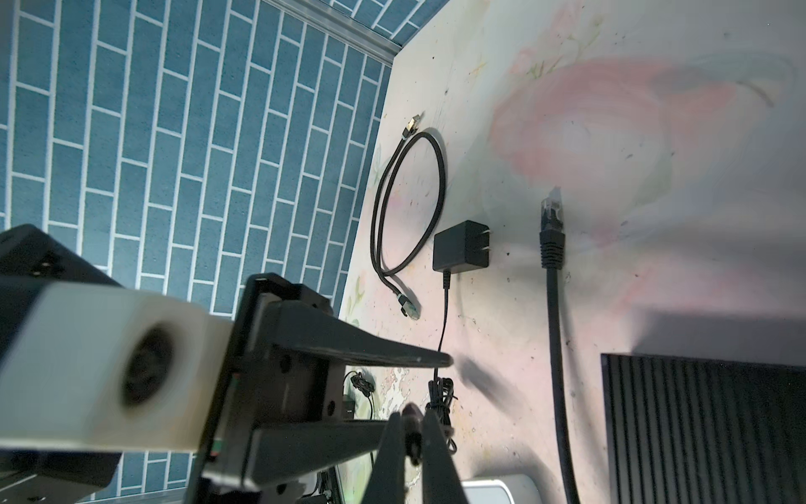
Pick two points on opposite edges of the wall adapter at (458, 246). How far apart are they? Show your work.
Actual size ≈ 5.0 cm
Edge pixels: (433, 246), (488, 246)
Size in the image = 488 - 433 = 55 px
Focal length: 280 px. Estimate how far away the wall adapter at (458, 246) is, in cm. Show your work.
Distance from the camera = focal length · actual size / size in the image = 280 · 5.0 / 55 = 25.5 cm
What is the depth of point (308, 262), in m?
0.660
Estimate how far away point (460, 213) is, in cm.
28.7
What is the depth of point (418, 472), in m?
0.288
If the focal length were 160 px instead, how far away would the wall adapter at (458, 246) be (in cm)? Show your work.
Distance from the camera = focal length · actual size / size in the image = 160 · 5.0 / 55 = 14.5 cm
